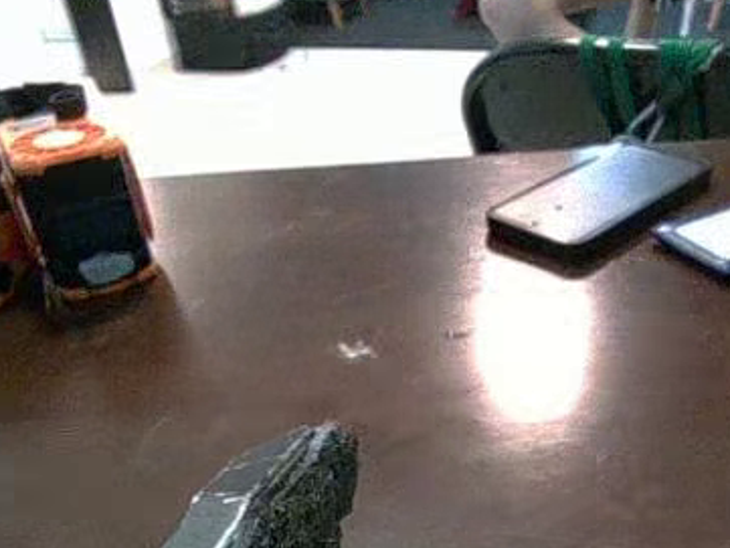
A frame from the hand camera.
is there a dark phone here Answer: yes
